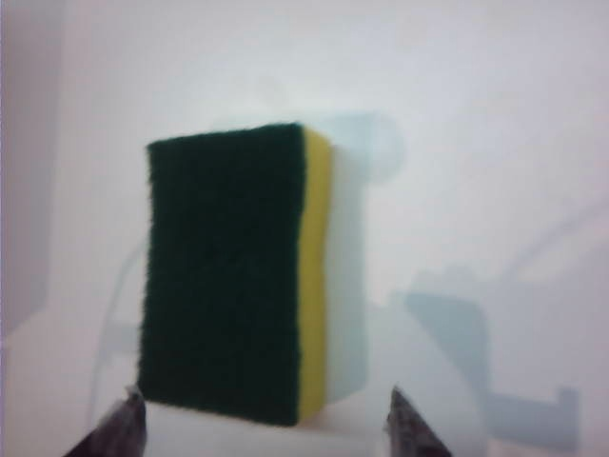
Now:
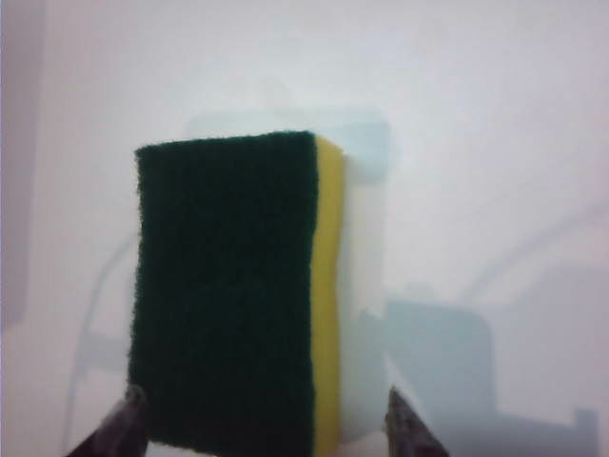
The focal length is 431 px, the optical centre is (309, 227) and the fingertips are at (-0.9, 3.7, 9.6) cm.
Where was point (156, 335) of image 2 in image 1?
[167, 311]
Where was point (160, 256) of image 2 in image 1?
[169, 239]
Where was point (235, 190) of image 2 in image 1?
[233, 178]
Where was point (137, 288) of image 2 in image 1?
[148, 269]
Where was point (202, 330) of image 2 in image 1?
[204, 305]
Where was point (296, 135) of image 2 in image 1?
[286, 127]
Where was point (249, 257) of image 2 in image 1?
[245, 238]
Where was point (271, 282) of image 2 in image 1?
[264, 260]
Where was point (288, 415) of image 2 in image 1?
[278, 375]
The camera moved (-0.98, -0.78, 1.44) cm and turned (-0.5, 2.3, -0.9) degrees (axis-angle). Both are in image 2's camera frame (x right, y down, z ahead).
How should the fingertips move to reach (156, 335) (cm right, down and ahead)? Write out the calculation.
Match in image 1: (167, 311)
Lens distortion: small
With the camera's turn undone = (167, 311) rotated by (0.5, -2.3, 0.9) degrees = (147, 306)
Shift in y = 306 - 335 = -29 px
Pixels from centre = 306 - 227 = 79 px
Depth = (focal length * move down - pixels from centre * move ahead) / shift = (431 * (-0.78) - 79 * 1.44) / (-29) = (-336.18 - 113.76) / (-29) = -449.94 / (-29) = 15.5 cm
Right of the camera = (x - centre x) * depth / focal length = (156 - 309) * 15.5 / 431 = -5.5 cm
Down from the camera = (y - centre y) * depth / focal length = (335 - 227) * 15.5 / 431 = 3.9 cm
Offset = (right, down, depth) - fingertips = (-5.5, 3.9, 15.5) - (-0.9, 3.7, 9.6) = (-4.6, 0.2, 5.9) cm
Would closing now pinch that exact spot? no
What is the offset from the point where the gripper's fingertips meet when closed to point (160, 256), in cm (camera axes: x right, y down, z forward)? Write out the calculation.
Match in image 1: (169, 239)
Lens distortion: small
With the camera's turn undone = (169, 239) rotated by (0.5, -2.3, 0.9) degrees = (149, 233)
Shift in y = 233 - 256 = -23 px
Pixels from centre = 233 - 227 = 6 px
Depth = (focal length * move down - pixels from centre * move ahead) / shift = (431 * (-0.78) - 6 * 1.44) / (-23) = (-336.18 - 8.64) / (-23) = -344.82 / (-23) = 15.0 cm
Right of the camera = (x - centre x) * depth / focal length = (160 - 309) * 15.0 / 431 = -5.2 cm
Down from the camera = (y - centre y) * depth / focal length = (256 - 227) * 15.0 / 431 = 1.0 cm
Offset = (right, down, depth) - fingertips = (-5.2, 1.0, 15.0) - (-0.9, 3.7, 9.6) = (-4.3, -2.7, 5.4) cm
Would closing now pinch that exact spot? no
